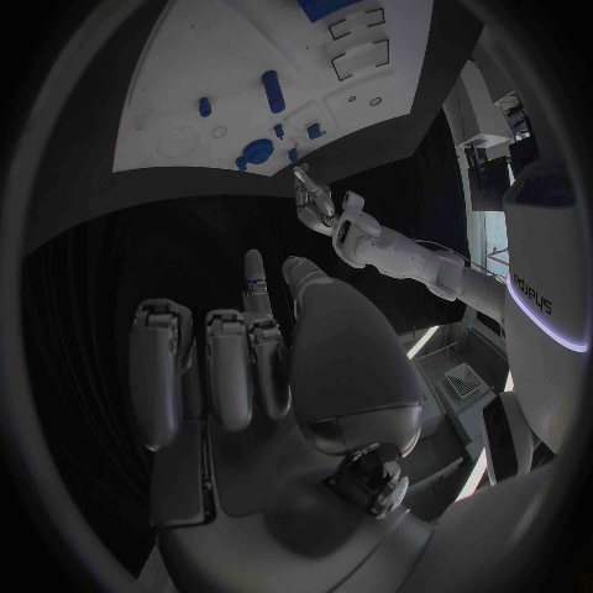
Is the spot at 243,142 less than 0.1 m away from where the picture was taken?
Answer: no
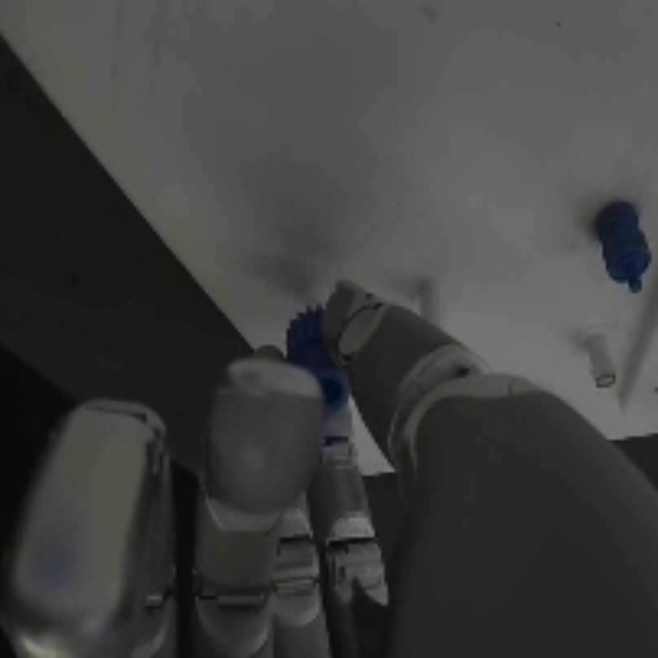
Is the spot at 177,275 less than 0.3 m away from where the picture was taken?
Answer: yes
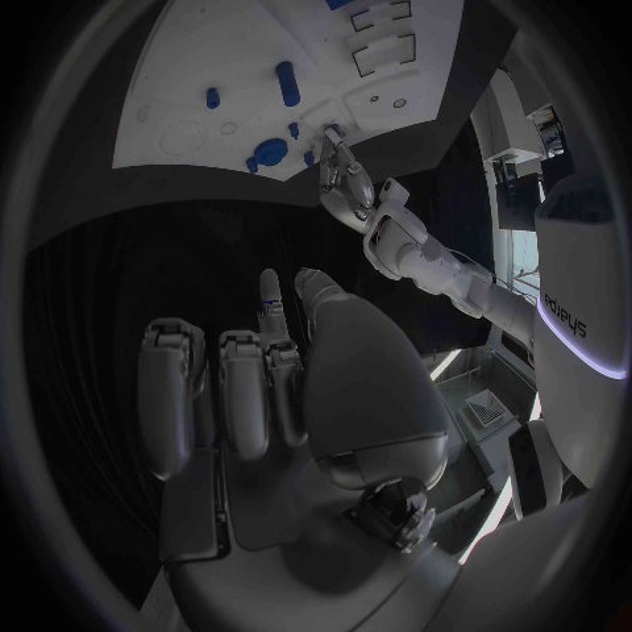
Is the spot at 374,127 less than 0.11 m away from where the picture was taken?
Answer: no
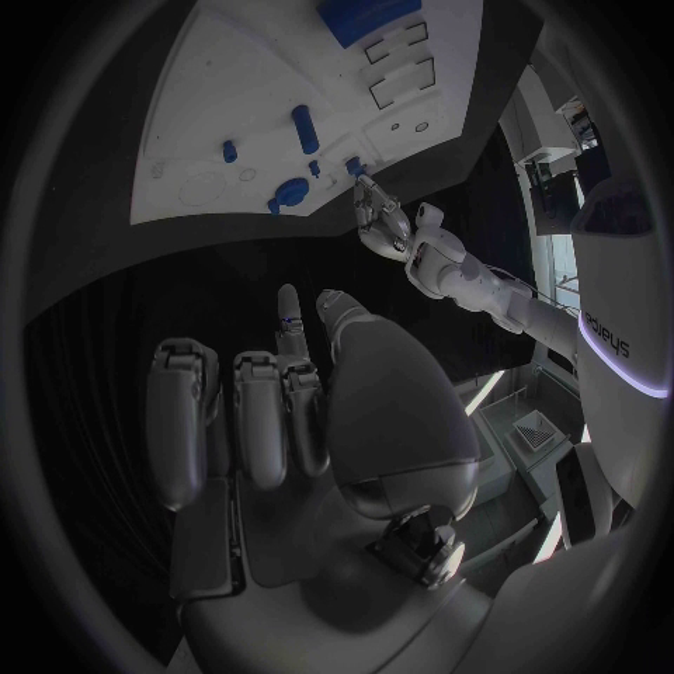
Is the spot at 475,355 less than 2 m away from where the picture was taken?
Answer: yes
